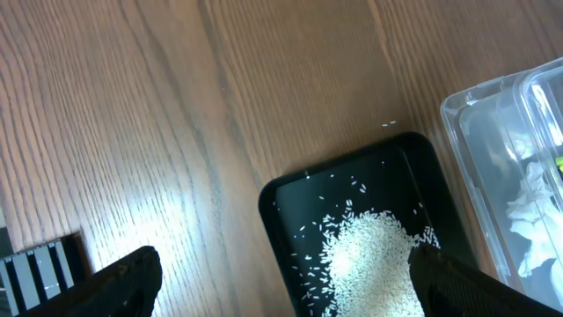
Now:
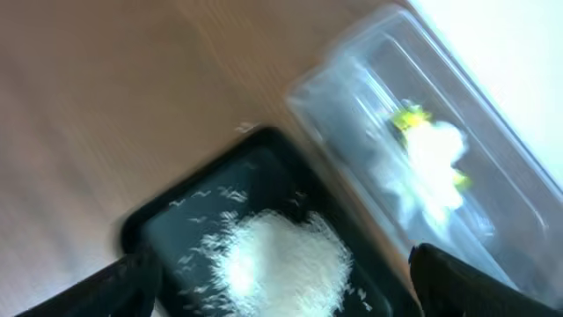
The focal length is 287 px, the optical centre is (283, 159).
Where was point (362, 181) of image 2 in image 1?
[492, 215]
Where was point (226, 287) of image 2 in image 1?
[329, 264]
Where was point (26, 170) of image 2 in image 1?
[204, 114]
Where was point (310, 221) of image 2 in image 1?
[423, 235]
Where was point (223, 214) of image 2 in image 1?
[347, 202]
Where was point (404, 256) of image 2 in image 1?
hidden
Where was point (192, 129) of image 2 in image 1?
[340, 114]
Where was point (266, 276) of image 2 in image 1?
[367, 268]
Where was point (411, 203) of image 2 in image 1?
[542, 258]
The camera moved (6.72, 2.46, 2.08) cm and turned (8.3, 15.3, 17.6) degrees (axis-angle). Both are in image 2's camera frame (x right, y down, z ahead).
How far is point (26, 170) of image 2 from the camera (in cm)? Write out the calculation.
Same point in image 1: (204, 114)
Lens distortion: small
Without the rotation = (204, 114) rotated by (-8.3, -15.3, -17.6) degrees = (110, 194)
Parallax in x = 110 - 26 = 84 px
Pixels from centre = 110 - 283 = -173 px
Depth = (focal length · move right - pixels from centre · move ahead) / parallax = (287 · 6.72 - (-173) · 2.08) / 84 = (1928.64 - (-359.84)) / 84 = 2288.48 / 84 = 27.2 cm
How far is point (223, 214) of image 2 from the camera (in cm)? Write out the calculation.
Same point in image 1: (347, 202)
Lens distortion: small
Without the rotation = (347, 202) rotated by (-8.3, -15.3, -17.6) degrees = (287, 233)
Parallax in x = 287 - 223 = 64 px
Pixels from centre = 287 - 283 = 4 px
Depth = (focal length · move right - pixels from centre · move ahead) / parallax = (287 · 6.72 - 4 · 2.08) / 64 = (1928.64 - 8.32) / 64 = 1920.32 / 64 = 30.0 cm
